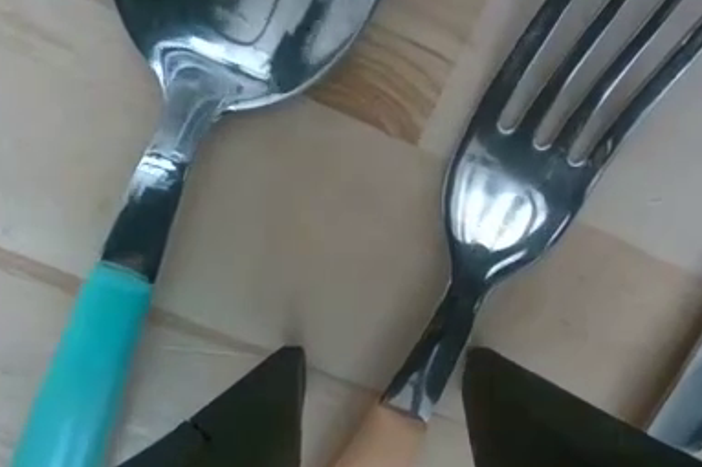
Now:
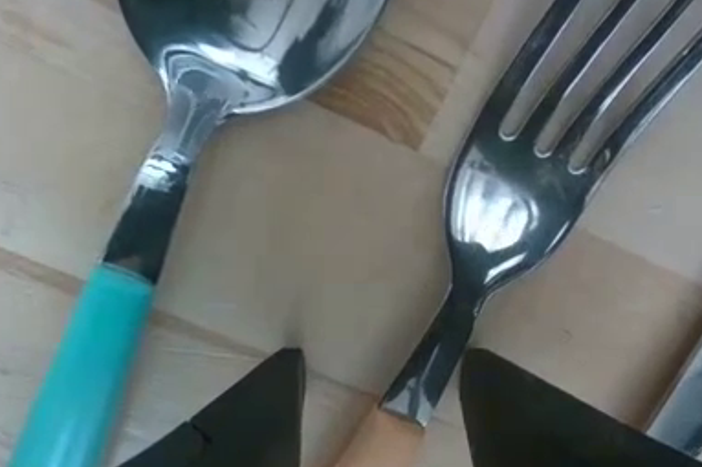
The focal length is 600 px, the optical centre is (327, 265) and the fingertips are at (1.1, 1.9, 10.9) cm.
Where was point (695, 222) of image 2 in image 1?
[698, 212]
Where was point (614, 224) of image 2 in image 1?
[613, 216]
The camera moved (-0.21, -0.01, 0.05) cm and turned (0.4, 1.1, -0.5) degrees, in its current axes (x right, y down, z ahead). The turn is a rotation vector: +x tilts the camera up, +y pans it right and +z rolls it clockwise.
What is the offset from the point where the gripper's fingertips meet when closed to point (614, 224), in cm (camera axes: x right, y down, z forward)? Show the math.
Match in image 1: (613, 216)
Lens distortion: small
With the camera's turn undone = (613, 216) rotated by (-0.4, -1.1, 0.5) degrees = (599, 223)
Disparity in x = 599 - 614 = -15 px
Pixels from centre = 599 - 327 = 272 px
Depth = (focal length * move right - pixels from centre * move ahead) / disparity = (600 * (-0.21) - 272 * 0.05) / (-15) = (-126 - 13.6) / (-15) = -139.6 / (-15) = 9.3 cm
Right of the camera = (x - centre x) * depth / focal length = (614 - 327) * 9.3 / 600 = 4.4 cm
Down from the camera = (y - centre y) * depth / focal length = (224 - 265) * 9.3 / 600 = -0.6 cm
From the fingertips = (right, down, depth) - fingertips = (4.4, -0.6, 9.3) - (1.1, 1.9, 10.9) = (3.3, -2.5, -1.6) cm
Between the fingers? no
